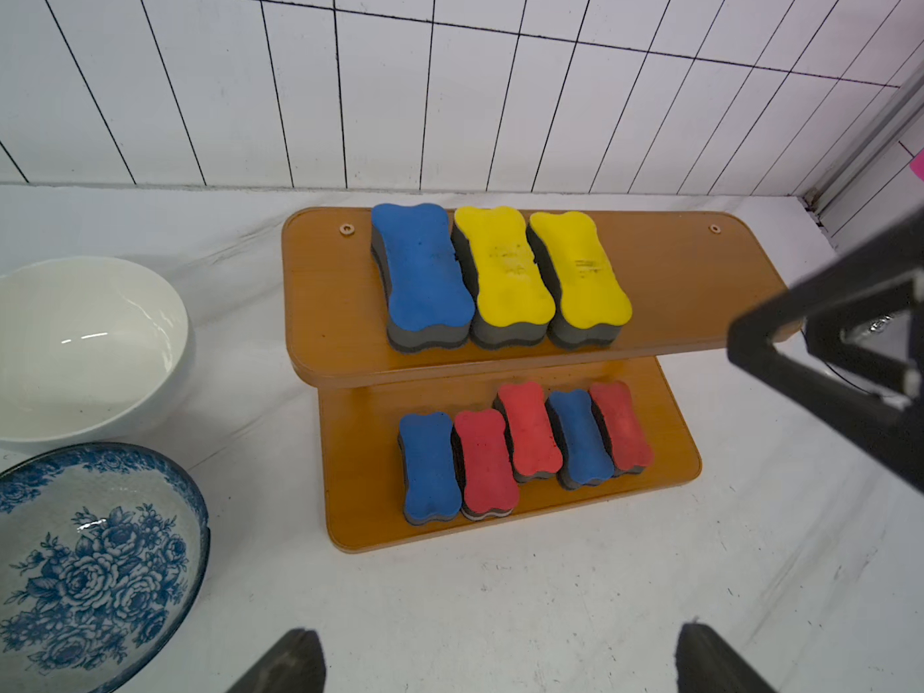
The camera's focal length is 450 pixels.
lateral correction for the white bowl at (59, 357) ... left
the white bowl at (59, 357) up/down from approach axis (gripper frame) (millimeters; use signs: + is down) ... 23
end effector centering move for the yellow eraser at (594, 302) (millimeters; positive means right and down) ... (52, -27)
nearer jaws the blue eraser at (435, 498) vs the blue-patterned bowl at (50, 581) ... blue eraser
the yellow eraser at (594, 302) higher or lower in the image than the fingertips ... higher
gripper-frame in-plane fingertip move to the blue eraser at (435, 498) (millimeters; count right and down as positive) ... (-32, 99)
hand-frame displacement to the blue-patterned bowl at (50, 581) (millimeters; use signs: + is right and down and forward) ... (-232, 104, 107)
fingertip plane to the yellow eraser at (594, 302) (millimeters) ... 147
